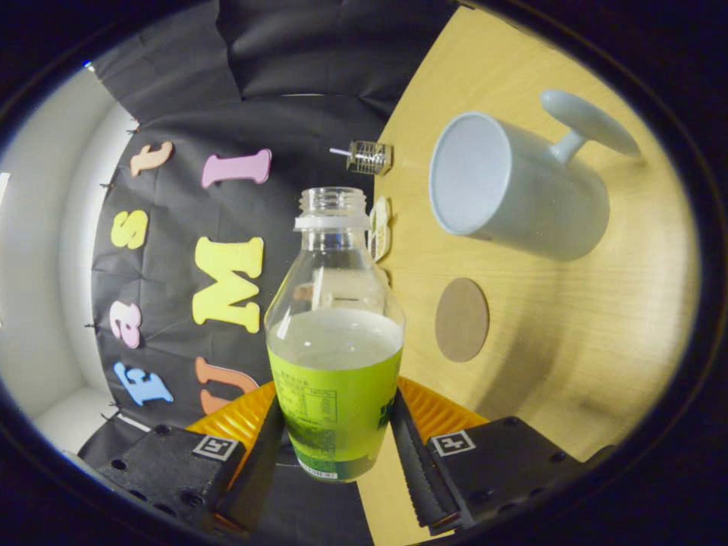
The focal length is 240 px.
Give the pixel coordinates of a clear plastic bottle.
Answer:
[335,334]

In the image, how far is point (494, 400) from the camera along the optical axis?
0.577 ft

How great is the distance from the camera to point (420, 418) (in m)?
0.085

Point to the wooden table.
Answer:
(559, 341)

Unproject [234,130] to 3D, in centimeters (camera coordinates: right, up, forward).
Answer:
(-48.5, 66.6, 70.5)

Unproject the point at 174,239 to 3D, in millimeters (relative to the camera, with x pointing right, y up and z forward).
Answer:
(-717, 157, 722)

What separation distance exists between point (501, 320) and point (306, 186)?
753 mm

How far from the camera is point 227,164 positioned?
0.721 metres

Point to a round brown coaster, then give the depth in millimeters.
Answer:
(462, 319), 264 millimeters

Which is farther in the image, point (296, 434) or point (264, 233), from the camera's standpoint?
point (264, 233)

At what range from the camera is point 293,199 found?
0.763m

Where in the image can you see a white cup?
(513, 186)

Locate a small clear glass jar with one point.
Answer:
(368, 156)

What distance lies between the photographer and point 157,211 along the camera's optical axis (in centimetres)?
69.6

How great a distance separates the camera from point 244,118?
702 millimetres

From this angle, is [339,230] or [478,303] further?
[478,303]

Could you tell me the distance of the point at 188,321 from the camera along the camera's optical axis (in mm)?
742

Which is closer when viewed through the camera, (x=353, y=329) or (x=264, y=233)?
(x=353, y=329)

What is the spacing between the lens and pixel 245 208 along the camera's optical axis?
74.8 centimetres

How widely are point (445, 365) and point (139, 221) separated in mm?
1186

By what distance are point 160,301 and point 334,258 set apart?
1023 mm

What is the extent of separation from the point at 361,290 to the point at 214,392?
105.8 centimetres
